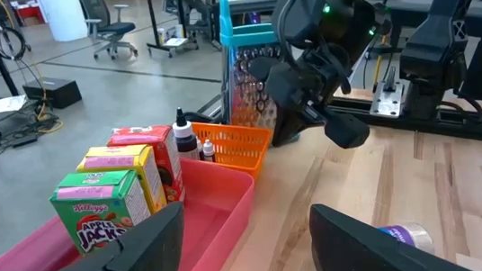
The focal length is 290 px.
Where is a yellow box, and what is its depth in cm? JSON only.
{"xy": [131, 157], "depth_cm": 30.5}
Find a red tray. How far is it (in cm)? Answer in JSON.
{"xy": [219, 186], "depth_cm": 39.5}
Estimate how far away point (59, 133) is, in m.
2.529
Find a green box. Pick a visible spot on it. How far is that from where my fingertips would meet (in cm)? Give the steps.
Where the fingertips would meet: at (248, 214), depth ≈ 11.0 cm
Green box: at (97, 200), depth ≈ 26.6 cm
Ahead = object depth - fingertip depth = 26.6 - 11.0 = 15.6 cm
Right of the fingertips ≈ -12.3 cm
Down from the fingertips ≈ 1.4 cm
Distance = √(ahead² + right² + down²) = √(15.6² + (-12.3)² + 1.4²) = 19.9 cm
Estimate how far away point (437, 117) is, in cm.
52.3
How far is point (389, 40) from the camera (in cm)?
96.9
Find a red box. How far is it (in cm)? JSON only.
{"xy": [156, 135], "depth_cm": 34.4}
